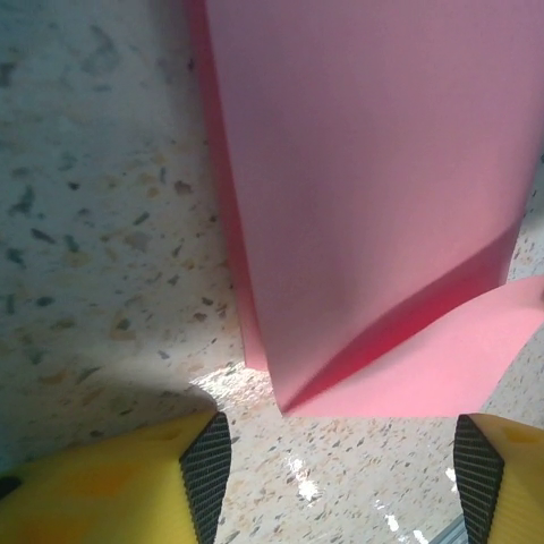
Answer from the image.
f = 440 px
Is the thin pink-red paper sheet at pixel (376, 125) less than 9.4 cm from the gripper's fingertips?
yes
